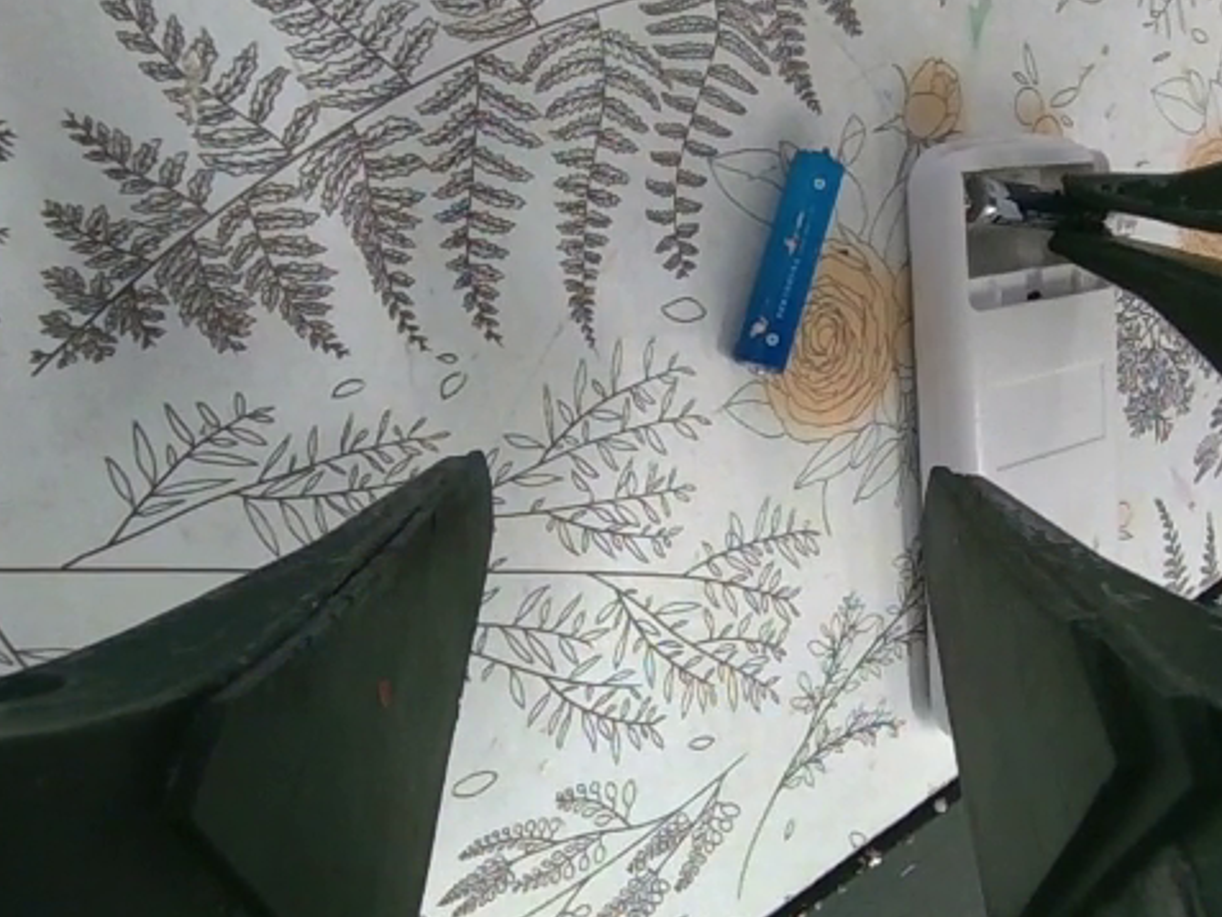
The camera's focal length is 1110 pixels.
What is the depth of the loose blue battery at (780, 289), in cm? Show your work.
True size ≈ 4.3 cm
Opposite edges: (757, 368), (822, 150)
Size in the image = √((822 - 757)² + (368 - 150)²) = 227 px
Distance from the camera = focal length · true size / size in the image = 1110 · 4.3 / 227 = 21.0 cm
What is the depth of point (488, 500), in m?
0.152
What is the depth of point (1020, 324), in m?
0.232
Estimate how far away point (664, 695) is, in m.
0.208
